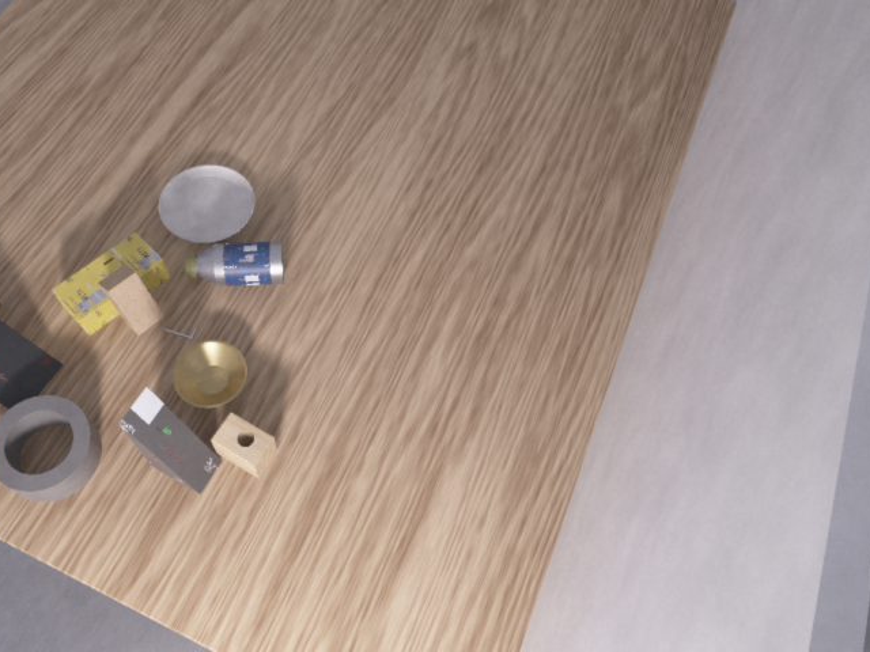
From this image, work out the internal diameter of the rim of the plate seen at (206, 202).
~5.2 inches
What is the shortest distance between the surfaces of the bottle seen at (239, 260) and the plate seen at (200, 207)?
~0.9 inches
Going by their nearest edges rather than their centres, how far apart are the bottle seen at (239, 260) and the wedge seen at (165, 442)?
~7.8 inches
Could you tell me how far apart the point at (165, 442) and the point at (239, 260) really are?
~10.4 inches
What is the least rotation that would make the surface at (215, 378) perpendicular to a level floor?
~90°
